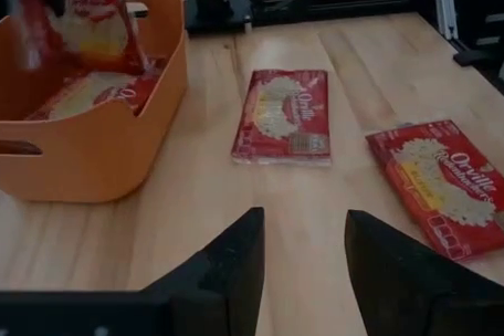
Q1. Sideways adjustment for the basket @ (87, 151) in cm?
A1. left: 16.4 cm

Q2. How far in front of the tool tip does the basket @ (87, 151) sit along the gripper's axis, ignoring sideways offset in cm?
A2. about 17.8 cm

